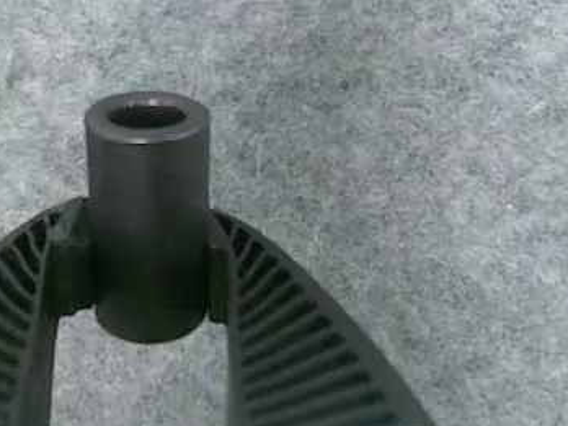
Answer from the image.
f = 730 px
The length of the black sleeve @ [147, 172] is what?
41 millimeters
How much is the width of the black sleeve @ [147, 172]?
19 millimeters
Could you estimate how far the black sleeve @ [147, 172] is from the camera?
110 millimeters
